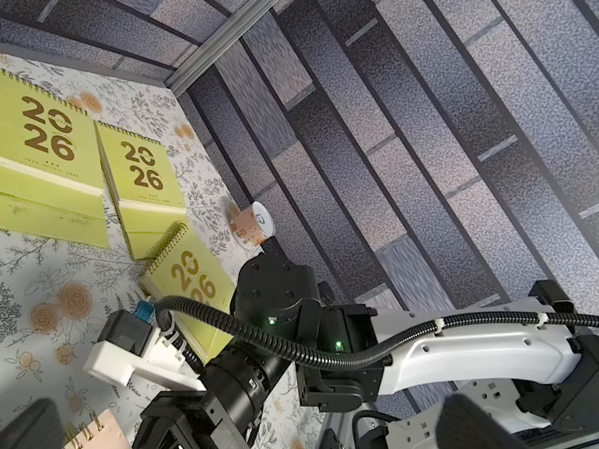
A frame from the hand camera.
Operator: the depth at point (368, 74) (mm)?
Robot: 820
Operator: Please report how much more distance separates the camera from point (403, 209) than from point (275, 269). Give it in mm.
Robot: 511
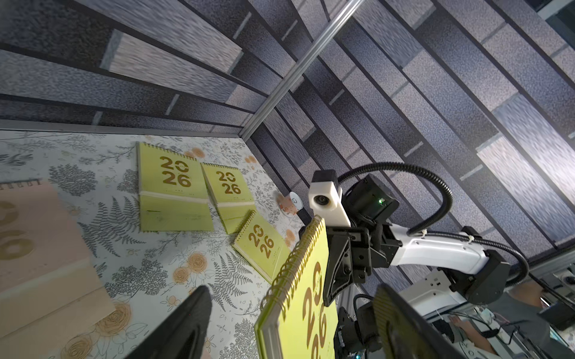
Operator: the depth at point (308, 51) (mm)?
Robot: 806
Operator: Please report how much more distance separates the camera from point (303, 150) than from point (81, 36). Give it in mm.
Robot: 554
